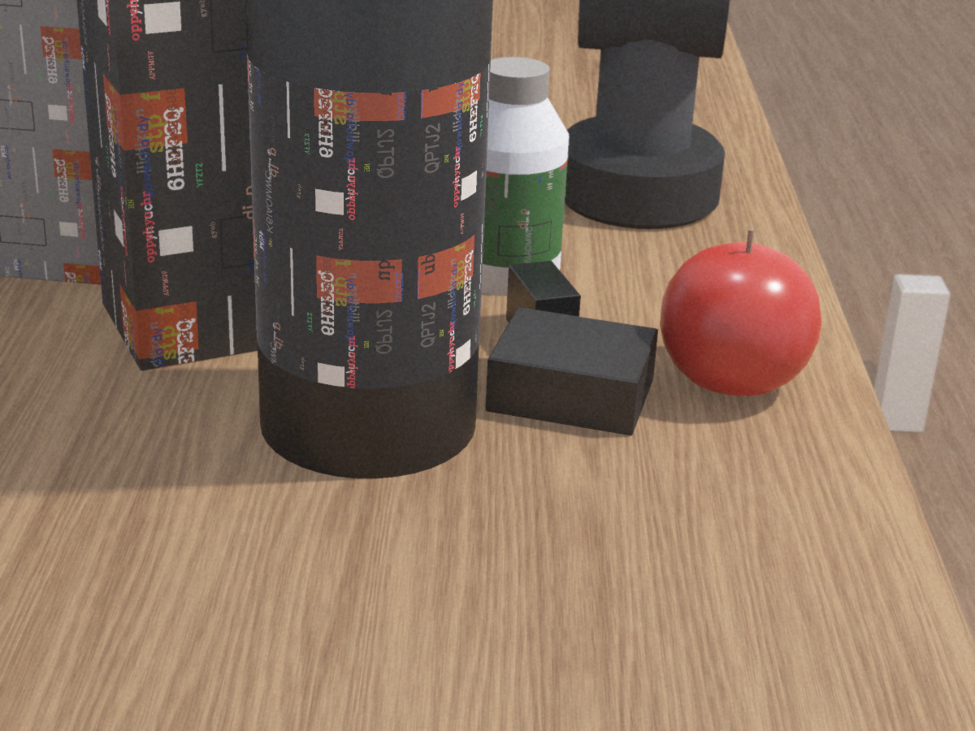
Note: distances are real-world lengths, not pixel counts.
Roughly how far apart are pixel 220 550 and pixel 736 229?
1.250ft

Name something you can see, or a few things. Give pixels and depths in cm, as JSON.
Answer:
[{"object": "box", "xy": [572, 370], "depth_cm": 64.4}]

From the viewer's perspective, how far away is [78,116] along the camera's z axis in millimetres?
715

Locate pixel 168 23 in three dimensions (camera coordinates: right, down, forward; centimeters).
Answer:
(-12.4, -13.3, 61.8)

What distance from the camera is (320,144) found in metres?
0.55

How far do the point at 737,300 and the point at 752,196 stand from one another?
0.823 feet

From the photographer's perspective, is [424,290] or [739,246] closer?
[424,290]

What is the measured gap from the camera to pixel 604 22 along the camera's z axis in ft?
2.62

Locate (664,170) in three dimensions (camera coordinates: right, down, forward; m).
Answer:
(0.091, -0.101, 0.822)

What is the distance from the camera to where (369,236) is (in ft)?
1.86

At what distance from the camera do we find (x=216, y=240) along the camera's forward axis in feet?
2.19

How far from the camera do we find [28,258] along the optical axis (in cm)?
75.2

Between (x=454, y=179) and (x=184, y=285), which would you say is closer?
(x=454, y=179)

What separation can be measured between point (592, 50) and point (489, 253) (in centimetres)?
40.1

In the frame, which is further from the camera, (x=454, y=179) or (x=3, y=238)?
(x=3, y=238)

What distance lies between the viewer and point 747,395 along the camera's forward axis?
67.1 cm

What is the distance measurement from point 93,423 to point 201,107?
0.13 meters

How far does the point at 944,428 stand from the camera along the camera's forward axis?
2.49m
